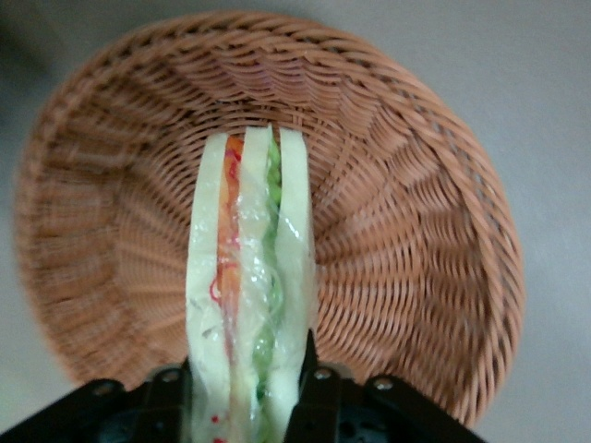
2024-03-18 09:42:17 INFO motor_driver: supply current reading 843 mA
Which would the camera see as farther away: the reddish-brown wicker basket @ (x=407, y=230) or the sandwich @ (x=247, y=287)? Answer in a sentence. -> I think the reddish-brown wicker basket.
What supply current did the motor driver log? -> The motor driver logged a supply current of 843 mA.
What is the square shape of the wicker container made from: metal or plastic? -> Neither; it's round and woven wicker.
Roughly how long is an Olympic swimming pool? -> An Olympic swimming pool is 50 metres long.
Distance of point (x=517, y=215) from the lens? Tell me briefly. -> 0.210 m, roughly.
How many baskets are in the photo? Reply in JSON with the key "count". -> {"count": 1}
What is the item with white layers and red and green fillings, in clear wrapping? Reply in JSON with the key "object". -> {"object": "sandwich"}
